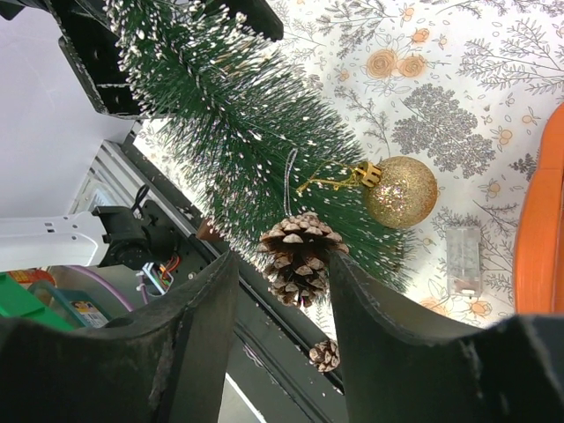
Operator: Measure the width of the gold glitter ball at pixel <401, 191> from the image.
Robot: about 3.0 centimetres
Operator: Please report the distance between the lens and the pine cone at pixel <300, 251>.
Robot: about 14.0 centimetres
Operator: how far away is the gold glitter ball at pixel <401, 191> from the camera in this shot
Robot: about 16.8 centimetres
